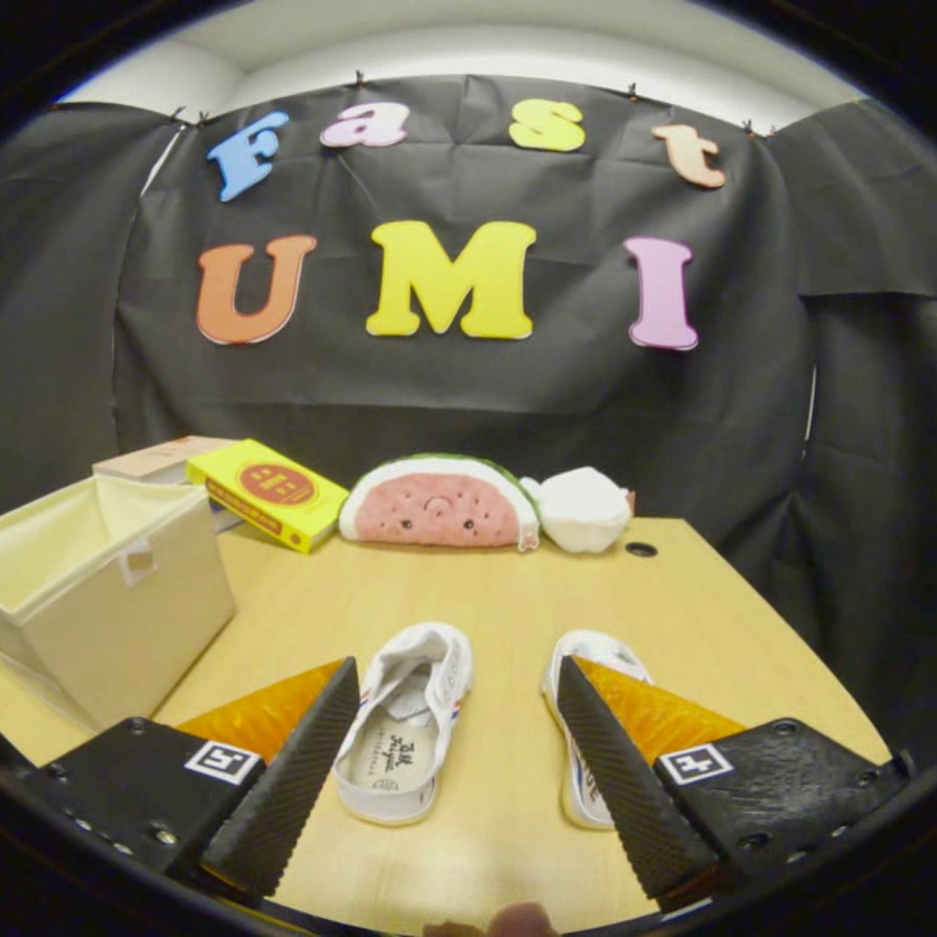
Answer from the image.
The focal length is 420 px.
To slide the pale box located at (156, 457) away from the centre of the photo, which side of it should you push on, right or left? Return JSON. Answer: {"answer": "right"}
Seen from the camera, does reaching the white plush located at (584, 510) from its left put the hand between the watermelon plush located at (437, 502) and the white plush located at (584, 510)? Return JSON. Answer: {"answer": "yes"}
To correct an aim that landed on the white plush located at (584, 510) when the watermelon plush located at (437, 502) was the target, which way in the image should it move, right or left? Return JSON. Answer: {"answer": "left"}
